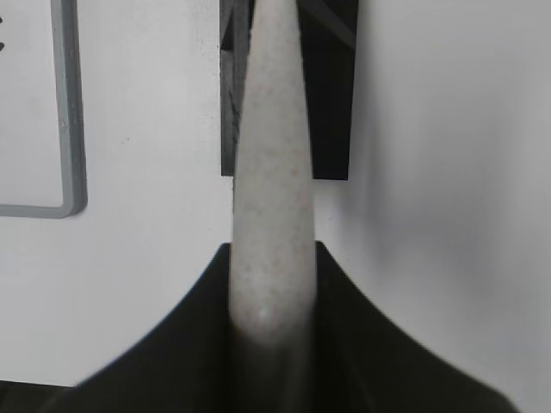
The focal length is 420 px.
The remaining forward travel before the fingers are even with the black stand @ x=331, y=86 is 13.7 cm.
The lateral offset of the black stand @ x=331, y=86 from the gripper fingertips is 3.5 cm to the right.
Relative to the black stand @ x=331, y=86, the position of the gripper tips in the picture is lower.
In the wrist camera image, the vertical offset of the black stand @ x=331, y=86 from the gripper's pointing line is 2.9 cm up.
